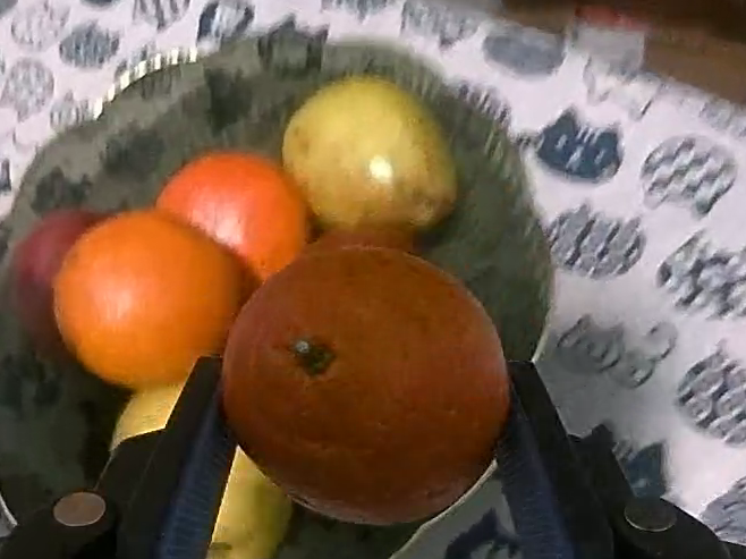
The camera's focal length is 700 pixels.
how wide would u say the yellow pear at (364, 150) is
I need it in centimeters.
5.6 centimetres.
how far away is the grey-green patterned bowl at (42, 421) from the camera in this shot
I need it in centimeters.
28.0 centimetres.
